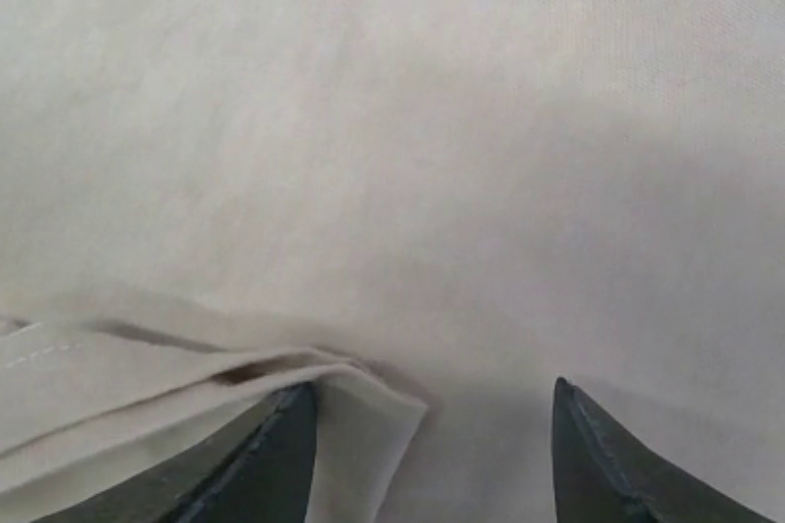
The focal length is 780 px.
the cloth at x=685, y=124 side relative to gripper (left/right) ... Right.
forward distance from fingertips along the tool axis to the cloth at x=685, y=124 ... 4.5 cm.
